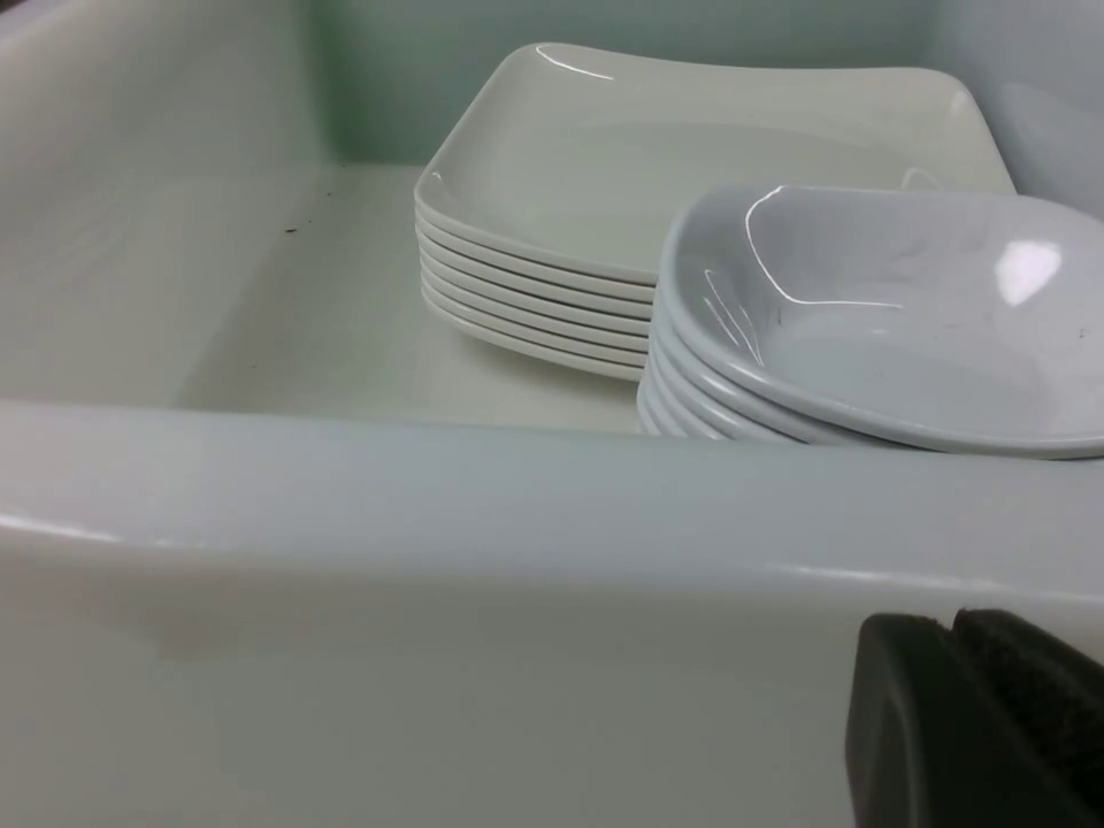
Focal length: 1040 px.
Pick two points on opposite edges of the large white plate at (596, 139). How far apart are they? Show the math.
Real size ≈ 24.3 cm
Edges: (437, 153), (1012, 192)
Size in pixels = √((1012 - 437)² + (192 - 153)²) = 576 px
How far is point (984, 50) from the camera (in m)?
0.511
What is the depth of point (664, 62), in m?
0.546
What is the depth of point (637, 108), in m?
0.534
